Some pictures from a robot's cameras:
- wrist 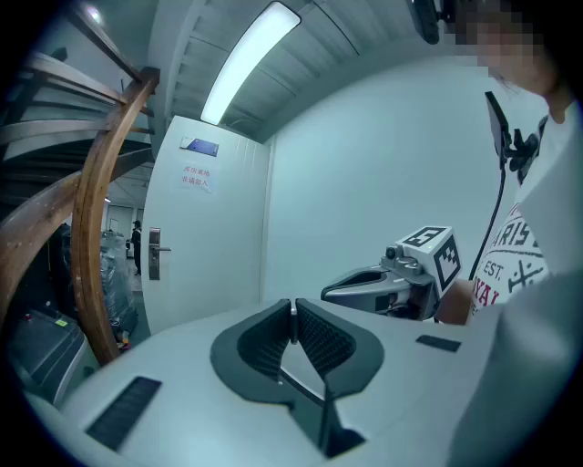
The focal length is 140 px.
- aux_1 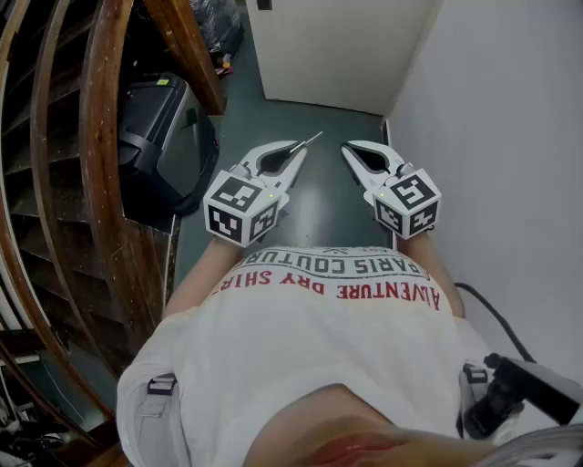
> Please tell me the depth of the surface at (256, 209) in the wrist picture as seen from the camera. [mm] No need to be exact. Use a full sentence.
The surface at (256, 209) in the wrist picture has a depth from the camera of 1182 millimetres.
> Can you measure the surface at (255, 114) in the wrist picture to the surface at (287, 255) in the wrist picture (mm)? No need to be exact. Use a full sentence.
Between the surface at (255, 114) in the wrist picture and the surface at (287, 255) in the wrist picture, the distance is 1715 millimetres.
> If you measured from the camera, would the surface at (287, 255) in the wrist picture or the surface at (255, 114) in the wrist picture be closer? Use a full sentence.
For the surface at (287, 255) in the wrist picture versus the surface at (255, 114) in the wrist picture, closer to the camera is the surface at (287, 255) in the wrist picture.
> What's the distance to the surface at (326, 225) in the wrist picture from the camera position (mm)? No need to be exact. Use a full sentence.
The depth of the surface at (326, 225) in the wrist picture is 784 millimetres.
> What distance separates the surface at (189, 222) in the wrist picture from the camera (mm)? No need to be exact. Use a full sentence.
By my estimate, the surface at (189, 222) in the wrist picture is 844 millimetres from the camera.
